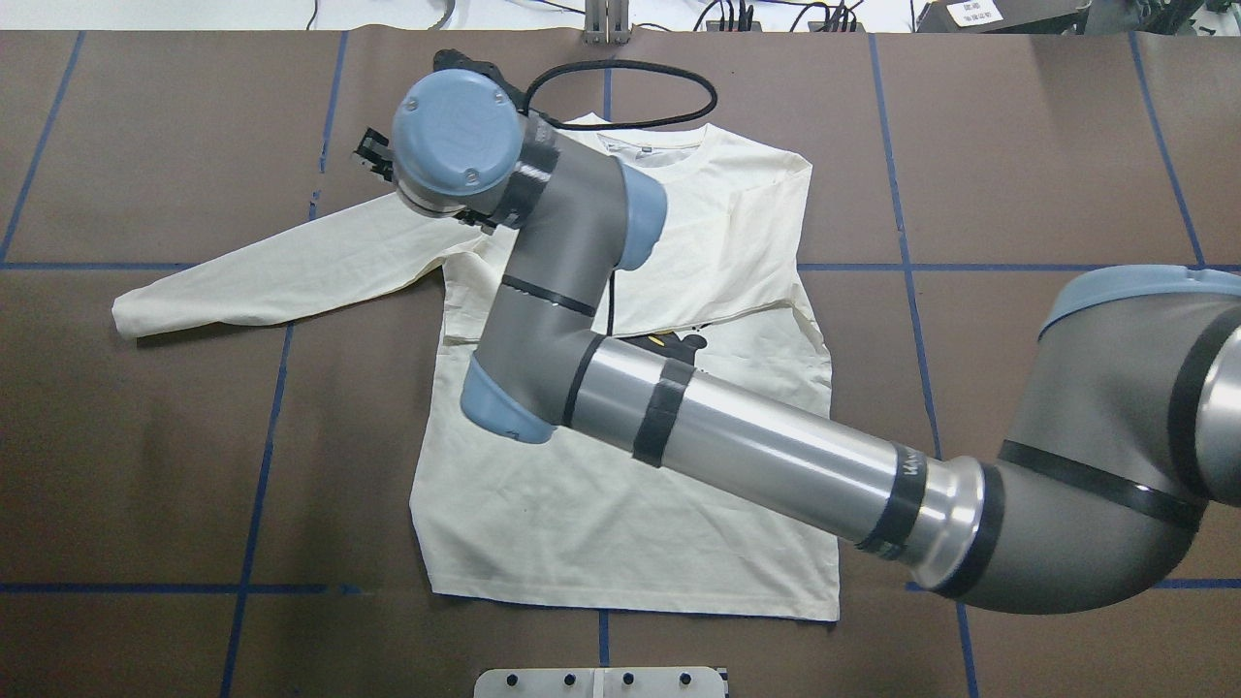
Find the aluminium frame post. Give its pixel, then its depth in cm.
(606, 21), 99.0 cm
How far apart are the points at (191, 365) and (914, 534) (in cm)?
84.1
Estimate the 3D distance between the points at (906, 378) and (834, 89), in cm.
45.5
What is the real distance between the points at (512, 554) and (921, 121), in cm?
82.2
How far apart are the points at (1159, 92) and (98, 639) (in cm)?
156.7
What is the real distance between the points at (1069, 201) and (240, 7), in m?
1.376
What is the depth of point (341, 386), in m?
0.834
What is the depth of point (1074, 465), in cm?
41.3
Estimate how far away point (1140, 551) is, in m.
0.398
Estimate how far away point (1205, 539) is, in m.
0.787
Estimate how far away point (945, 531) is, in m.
0.427
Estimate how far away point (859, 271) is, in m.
0.899
